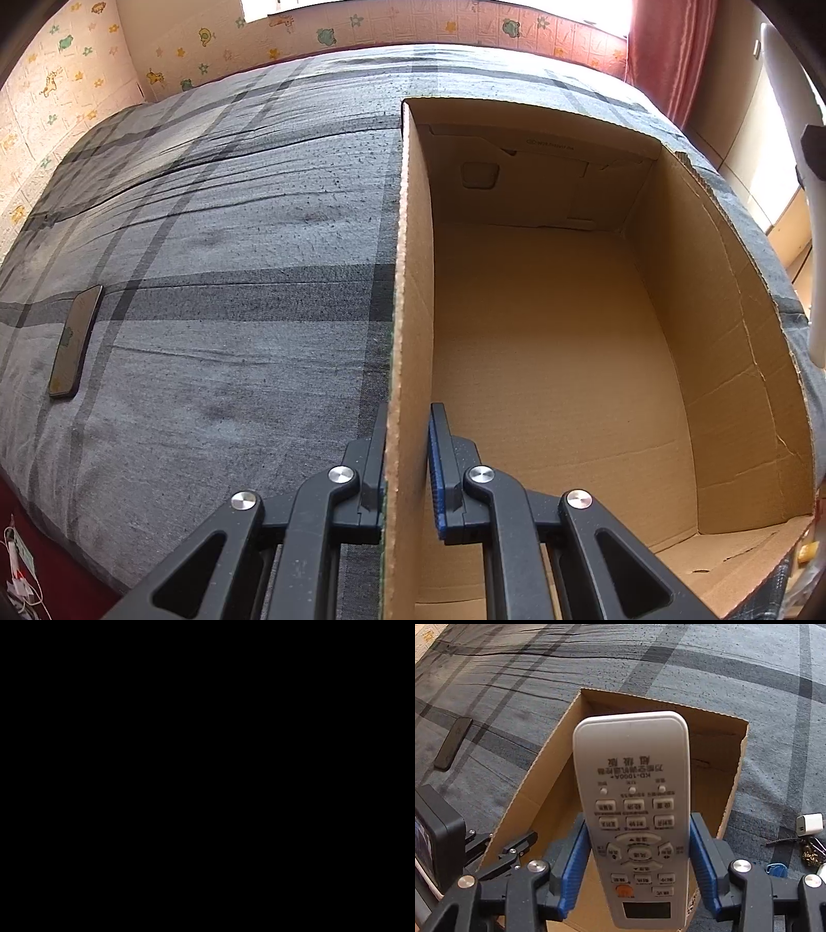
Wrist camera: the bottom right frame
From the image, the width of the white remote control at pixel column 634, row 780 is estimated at 1.8 inches.
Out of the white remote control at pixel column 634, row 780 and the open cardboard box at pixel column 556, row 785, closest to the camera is the white remote control.
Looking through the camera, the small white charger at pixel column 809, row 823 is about 10.0 inches away.
